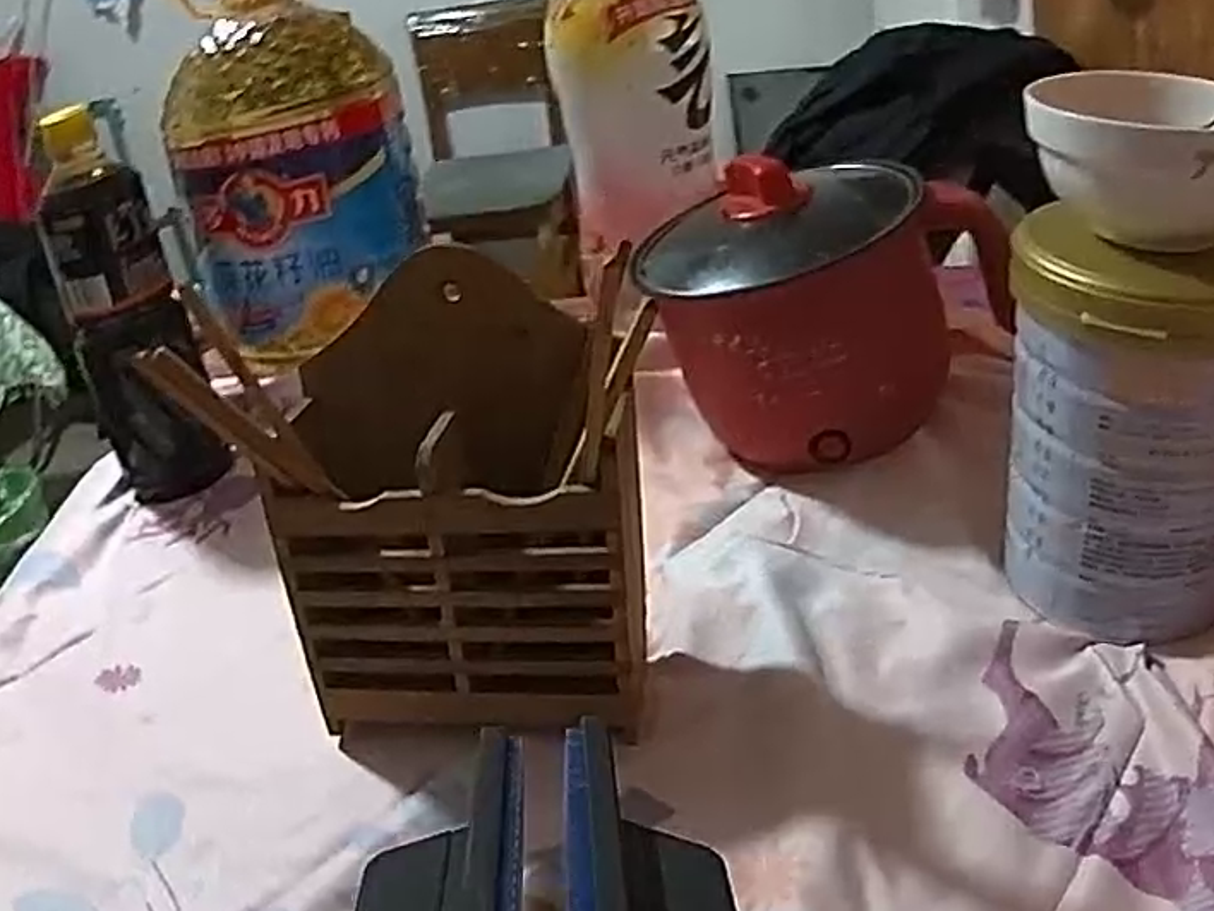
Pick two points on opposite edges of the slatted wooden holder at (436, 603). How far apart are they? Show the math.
Physical size: about 20.1 cm
Opposite edges: (454, 247), (456, 724)
Size in pixels = sqrt((456 - 454)^2 + (724 - 247)^2) = 477 px
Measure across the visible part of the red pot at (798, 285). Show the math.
Physical size: about 17.0 cm
Opposite edges: (722, 181), (932, 407)
Size in pixels = sqrt((932 - 722)^2 + (407 - 181)^2) = 309 px
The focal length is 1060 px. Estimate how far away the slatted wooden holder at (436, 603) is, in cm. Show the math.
Distance from the camera = focal length * physical size / size in pixels = 1060 * 20.1 / 477 = 44.7 cm
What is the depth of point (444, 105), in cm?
257.9
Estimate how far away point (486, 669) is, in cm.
43.2
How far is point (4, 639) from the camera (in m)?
0.564
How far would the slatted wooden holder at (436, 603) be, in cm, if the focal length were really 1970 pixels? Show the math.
Distance from the camera = focal length * physical size / size in pixels = 1970 * 20.1 / 477 = 83.0 cm
